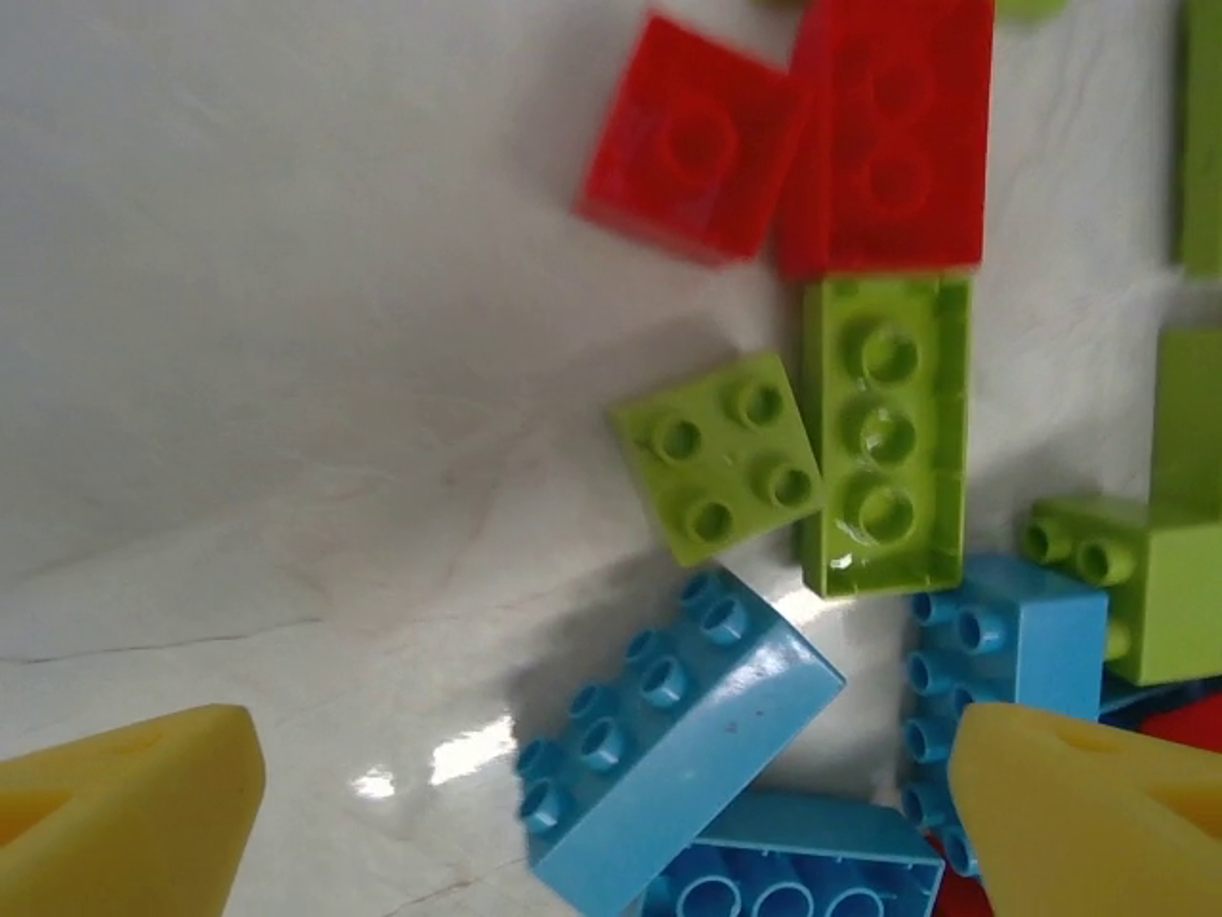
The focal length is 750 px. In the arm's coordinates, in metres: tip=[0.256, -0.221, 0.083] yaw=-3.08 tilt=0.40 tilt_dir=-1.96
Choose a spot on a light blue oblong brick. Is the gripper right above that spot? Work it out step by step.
Light blue oblong brick: at (676, 736)
Spot straight below the gripper: (547, 602)
Offset right in the image ≈ 0.019 m
Offset up in the image ≈ -0.016 m
Image right, in the arm's axes = (cos(yaw), sin(yaw)) = (cos(-3.08), sin(-3.08)) = (-0.998, -0.062)
Image up, in the arm's axes = (-sin(yaw), cos(yaw)) = (0.062, -0.998)
Move = offset right * image right + offset up * image up = 0.019 * (-0.998, -0.062) + (-0.016) * (0.062, -0.998) = (-0.020, 0.015) m
Goal = tip + move = (0.256, -0.221) + (-0.020, 0.015) = (0.236, -0.206) m
Distance to move = sqrt((-0.020)^2 + 0.015^2) = 0.025 m
Lined up (within 0.02 m)? 0.025 >= 0.02, so no
